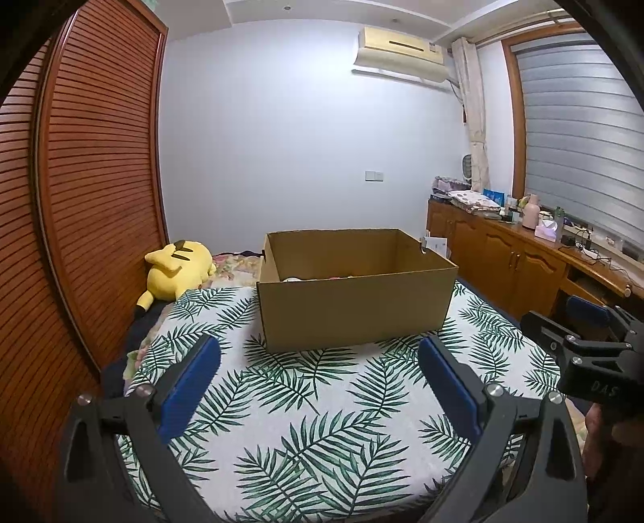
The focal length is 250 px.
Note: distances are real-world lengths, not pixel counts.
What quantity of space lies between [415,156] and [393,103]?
21.54 inches

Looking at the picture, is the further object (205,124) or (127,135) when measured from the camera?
(205,124)

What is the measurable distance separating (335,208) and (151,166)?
5.149 feet

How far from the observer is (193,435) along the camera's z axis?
0.209 metres

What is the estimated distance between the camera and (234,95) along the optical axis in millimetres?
1600

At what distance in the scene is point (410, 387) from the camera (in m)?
0.290

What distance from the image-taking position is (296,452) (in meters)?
0.208

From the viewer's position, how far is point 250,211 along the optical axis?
204.7 cm

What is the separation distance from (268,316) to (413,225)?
2.298 m

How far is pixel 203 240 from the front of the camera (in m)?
2.079

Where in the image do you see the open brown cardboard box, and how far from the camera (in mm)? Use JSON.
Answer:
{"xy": [354, 310], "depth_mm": 344}

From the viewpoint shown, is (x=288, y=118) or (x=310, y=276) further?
(x=288, y=118)

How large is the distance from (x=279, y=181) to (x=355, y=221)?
30.70 inches

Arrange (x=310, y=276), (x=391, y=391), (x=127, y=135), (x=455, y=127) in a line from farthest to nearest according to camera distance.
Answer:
(x=455, y=127)
(x=127, y=135)
(x=310, y=276)
(x=391, y=391)

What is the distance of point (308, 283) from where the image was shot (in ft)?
1.029

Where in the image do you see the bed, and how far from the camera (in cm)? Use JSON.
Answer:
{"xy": [322, 423], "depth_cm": 24.6}

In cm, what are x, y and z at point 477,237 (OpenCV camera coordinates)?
(118.1, -22.1, 158.3)

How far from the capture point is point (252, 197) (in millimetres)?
1999

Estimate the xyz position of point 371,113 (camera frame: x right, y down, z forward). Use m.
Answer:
(0.446, -1.349, 1.839)
